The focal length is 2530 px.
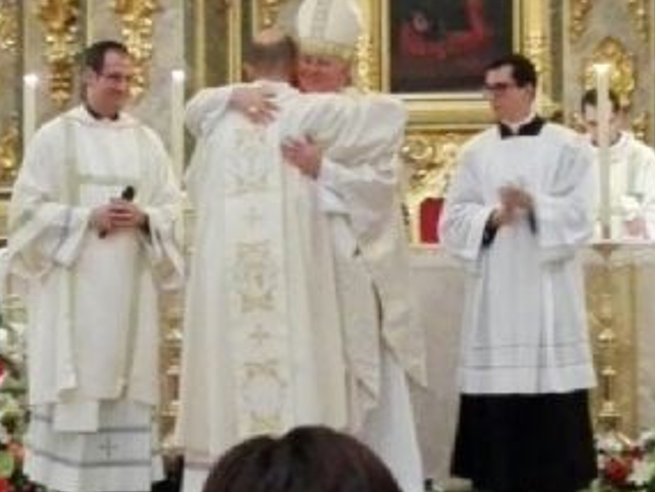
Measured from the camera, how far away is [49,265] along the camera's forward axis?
9.91 m

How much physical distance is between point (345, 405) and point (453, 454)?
90 cm

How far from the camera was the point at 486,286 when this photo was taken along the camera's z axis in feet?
33.4

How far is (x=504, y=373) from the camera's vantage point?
33.0ft

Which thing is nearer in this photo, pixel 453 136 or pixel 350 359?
pixel 350 359

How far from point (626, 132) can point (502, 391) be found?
4.12m

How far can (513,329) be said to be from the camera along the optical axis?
1009 centimetres

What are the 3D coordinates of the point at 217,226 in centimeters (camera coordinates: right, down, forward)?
(-43, -8, 982)

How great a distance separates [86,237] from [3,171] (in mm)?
6782

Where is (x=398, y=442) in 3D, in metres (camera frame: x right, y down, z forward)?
(0.28, 0.77, 9.94)

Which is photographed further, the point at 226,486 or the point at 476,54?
the point at 476,54

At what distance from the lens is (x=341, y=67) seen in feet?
32.5

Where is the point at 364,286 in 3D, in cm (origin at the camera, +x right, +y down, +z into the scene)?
(14, 16, 986)

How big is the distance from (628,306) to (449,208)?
114cm

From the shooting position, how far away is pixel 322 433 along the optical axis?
109 inches

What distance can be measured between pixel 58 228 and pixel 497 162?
5.94ft

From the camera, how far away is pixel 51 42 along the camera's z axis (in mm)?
15916

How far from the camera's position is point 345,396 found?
976 cm

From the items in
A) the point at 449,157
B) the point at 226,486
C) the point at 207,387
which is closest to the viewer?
the point at 226,486

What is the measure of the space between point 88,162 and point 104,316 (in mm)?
632

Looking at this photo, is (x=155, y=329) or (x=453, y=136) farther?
(x=453, y=136)

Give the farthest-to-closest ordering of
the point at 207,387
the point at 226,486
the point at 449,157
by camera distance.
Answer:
the point at 449,157 → the point at 207,387 → the point at 226,486

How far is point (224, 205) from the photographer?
9.78 meters
